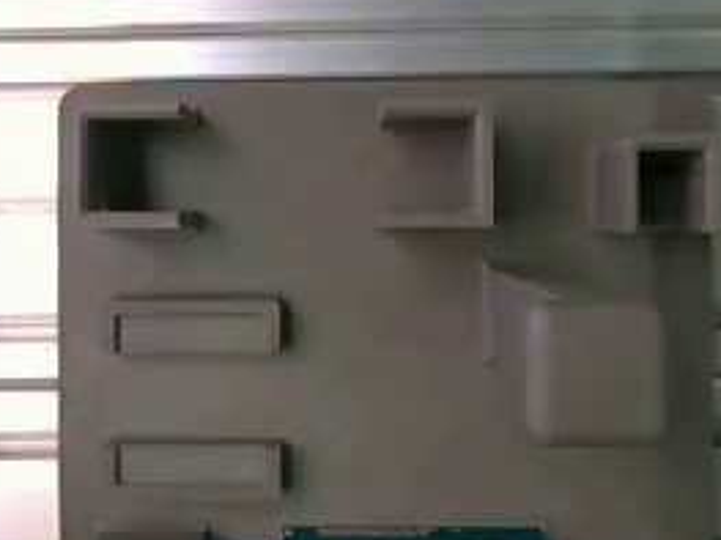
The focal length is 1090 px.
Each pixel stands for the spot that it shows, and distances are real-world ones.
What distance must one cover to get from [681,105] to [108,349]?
0.205 metres

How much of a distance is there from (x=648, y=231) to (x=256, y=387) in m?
0.140

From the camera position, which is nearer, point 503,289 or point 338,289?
point 503,289

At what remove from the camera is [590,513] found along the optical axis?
36.9cm

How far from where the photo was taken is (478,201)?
323 millimetres

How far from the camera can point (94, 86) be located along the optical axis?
364mm

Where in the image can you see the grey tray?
[571, 267]

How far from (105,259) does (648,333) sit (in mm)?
201

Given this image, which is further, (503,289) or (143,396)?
(143,396)

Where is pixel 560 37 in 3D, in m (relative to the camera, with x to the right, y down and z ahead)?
(0.068, -0.079, 0.365)

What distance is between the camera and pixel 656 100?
360 mm

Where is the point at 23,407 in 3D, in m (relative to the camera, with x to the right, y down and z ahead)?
(-0.115, 0.046, 0.372)

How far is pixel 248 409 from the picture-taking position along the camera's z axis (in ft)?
1.197

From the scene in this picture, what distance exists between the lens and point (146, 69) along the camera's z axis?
0.365 meters

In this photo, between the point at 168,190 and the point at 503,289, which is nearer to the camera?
the point at 503,289

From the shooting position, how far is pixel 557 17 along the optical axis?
36.4cm

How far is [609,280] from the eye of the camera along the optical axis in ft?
1.193
